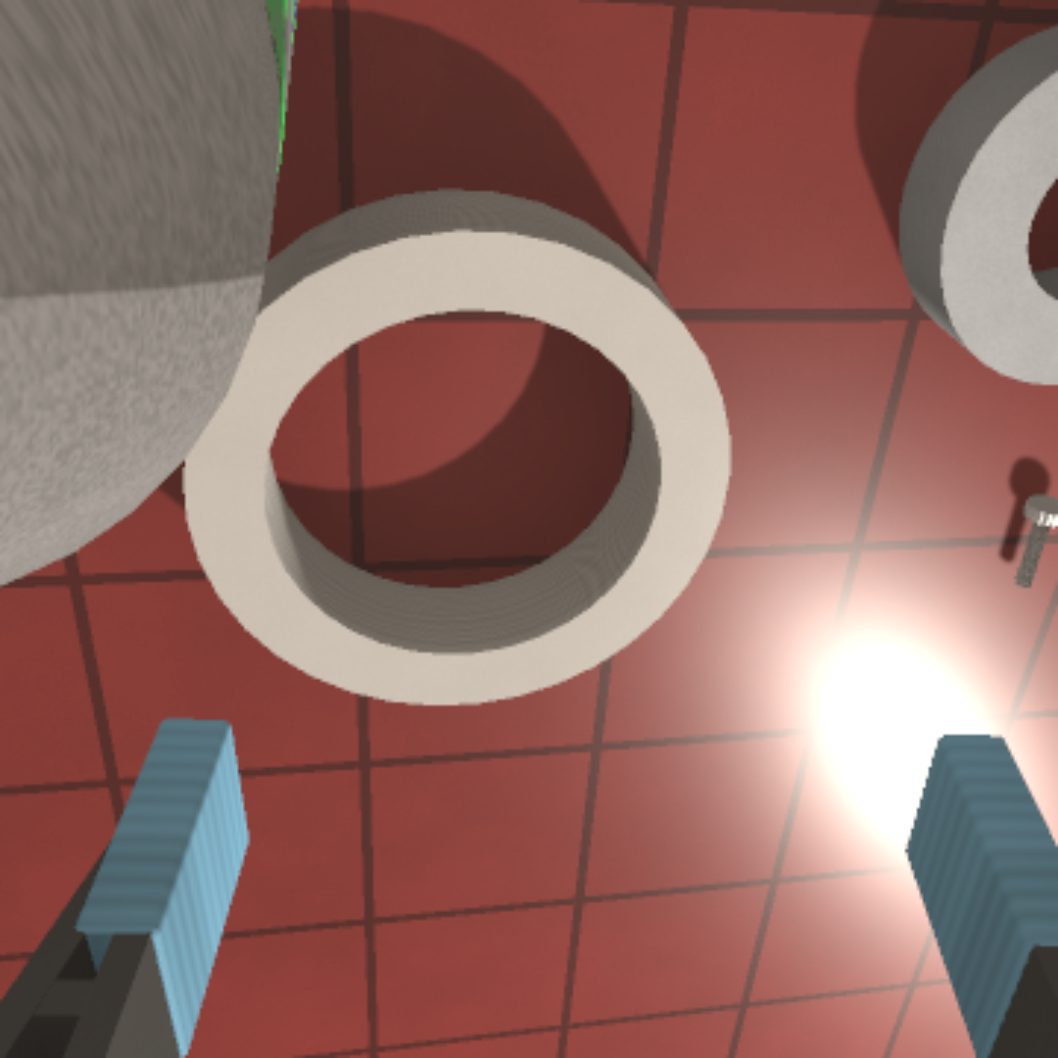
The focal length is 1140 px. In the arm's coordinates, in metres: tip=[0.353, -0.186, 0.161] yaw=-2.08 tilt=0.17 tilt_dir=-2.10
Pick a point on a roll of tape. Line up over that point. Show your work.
Roll of tape: at (506, 615)
Where the gripper would land: (478, 390)
Offset right in the image ≈ 0.005 m
Offset up in the image ≈ -0.048 m
Image right, in the arm's axes = (cos(yaw), sin(yaw)) = (cos(-2.08), sin(-2.08)) = (-0.487, -0.873)
Image up, in the arm's axes = (-sin(yaw), cos(yaw)) = (0.873, -0.487)
Move = offset right × image right + offset up × image up = 0.005 × (-0.487, -0.873) + (-0.048) × (0.873, -0.487) = (-0.044, 0.019) m
Goal = tip + move = (0.353, -0.186) + (-0.044, 0.019) = (0.309, -0.167) m
Length of the move = √((-0.044)² + 0.019²) = 0.048 m
Already lined up (within 0.02 m)? 0.048 ≥ 0.02, so no
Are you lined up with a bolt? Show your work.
Bolt: at (1038, 533)
Where the gripper would land: (478, 390)
Offset right in the image ≈ 0.133 m
Offset up in the image ≈ -0.041 m
Image right, in the arm's axes = (cos(yaw), sin(yaw)) = (cos(-2.08), sin(-2.08)) = (-0.487, -0.873)
Image up, in the arm's axes = (-sin(yaw), cos(yaw)) = (0.873, -0.487)
Move = offset right × image right + offset up × image up = 0.133 × (-0.487, -0.873) + (-0.041) × (0.873, -0.487) = (-0.101, -0.096) m
Goal = tip + move = (0.353, -0.186) + (-0.101, -0.096) = (0.252, -0.282) m
Length of the move = √((-0.101)² + (-0.096)²) = 0.139 m
Lined up (within 0.02 m)? 0.139 ≥ 0.02, so no
